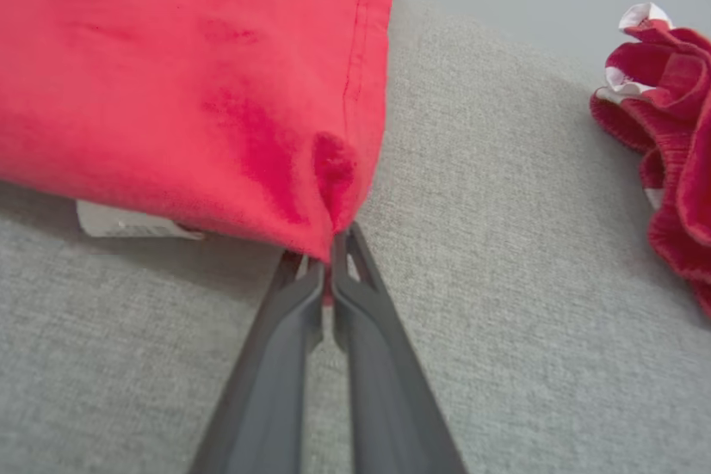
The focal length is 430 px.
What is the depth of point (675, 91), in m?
0.18
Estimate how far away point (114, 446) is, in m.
0.09
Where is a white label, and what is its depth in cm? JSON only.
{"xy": [107, 221], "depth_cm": 11.8}
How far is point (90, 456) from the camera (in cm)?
9.2
